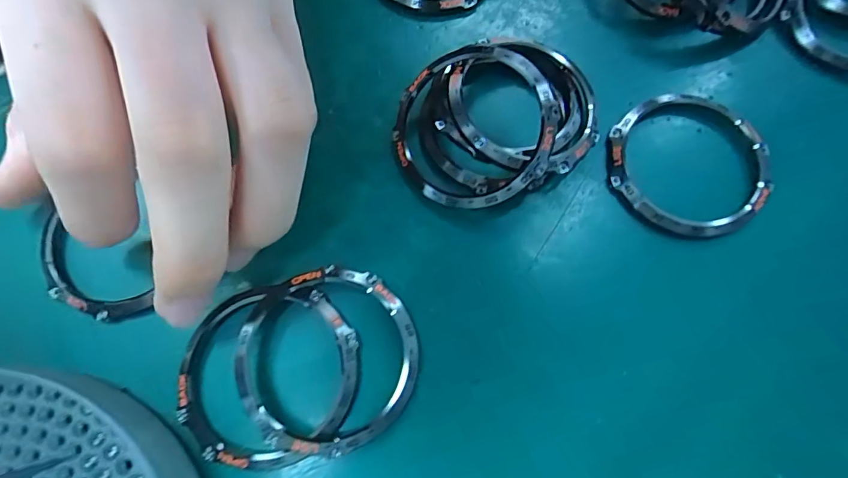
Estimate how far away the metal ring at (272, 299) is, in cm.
12.4
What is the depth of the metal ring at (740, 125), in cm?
13.9
